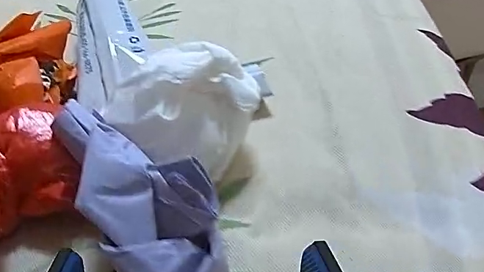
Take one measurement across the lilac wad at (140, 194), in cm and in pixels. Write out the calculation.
Real size ≈ 3.5 cm
Edge pixels: (94, 224), (196, 160)
Apparent size = √((196 - 94)² + (224 - 160)²) = 120 px
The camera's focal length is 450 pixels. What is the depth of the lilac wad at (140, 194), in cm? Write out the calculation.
Distance = focal length · real size / apparent size = 450 · 3.5 / 120 = 13.1 cm
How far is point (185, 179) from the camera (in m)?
0.131
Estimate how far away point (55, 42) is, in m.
0.192
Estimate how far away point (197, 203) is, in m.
0.129
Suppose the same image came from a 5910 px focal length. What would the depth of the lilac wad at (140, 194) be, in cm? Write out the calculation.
Distance = focal length · real size / apparent size = 5910 · 3.5 / 120 = 172.4 cm
